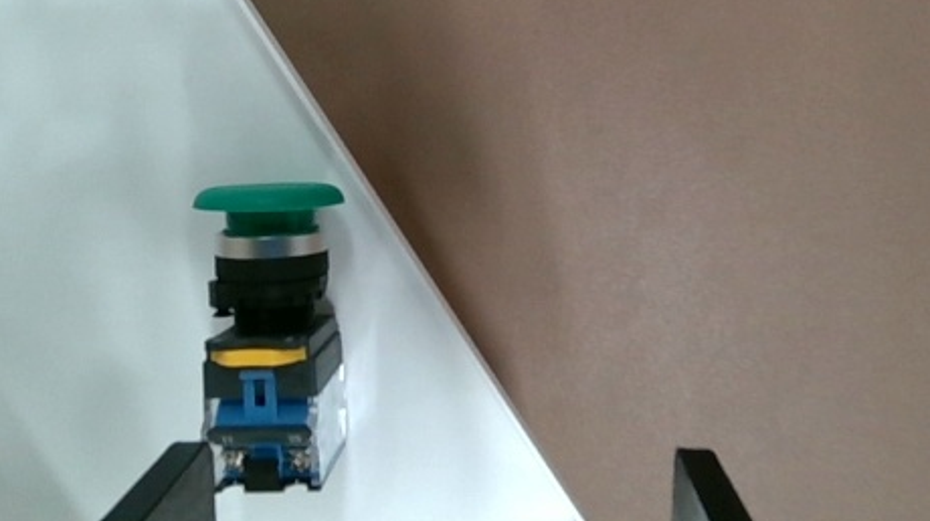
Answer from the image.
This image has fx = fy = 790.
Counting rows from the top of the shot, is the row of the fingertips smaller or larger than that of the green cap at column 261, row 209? Larger.
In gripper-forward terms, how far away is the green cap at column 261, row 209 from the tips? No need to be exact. 43mm.
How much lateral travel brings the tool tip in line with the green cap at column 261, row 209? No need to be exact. 51mm left.
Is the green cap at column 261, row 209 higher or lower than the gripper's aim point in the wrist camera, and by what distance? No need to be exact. 48mm up.
